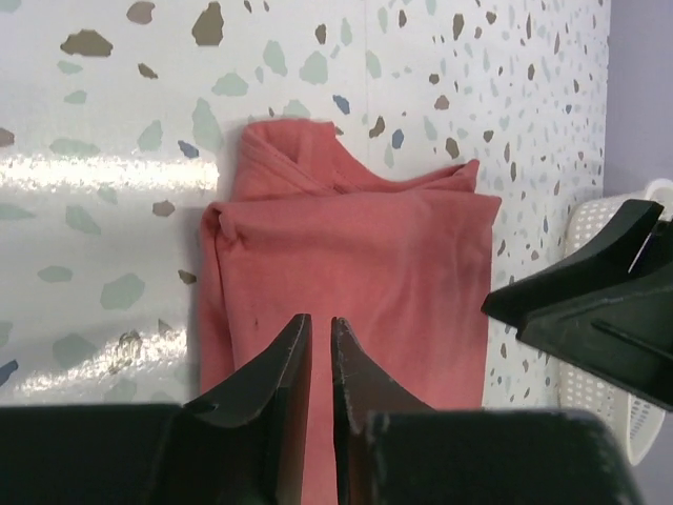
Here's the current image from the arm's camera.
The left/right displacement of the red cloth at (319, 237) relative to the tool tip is 0.5 cm left.
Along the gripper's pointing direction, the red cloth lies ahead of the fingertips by 7.9 cm.
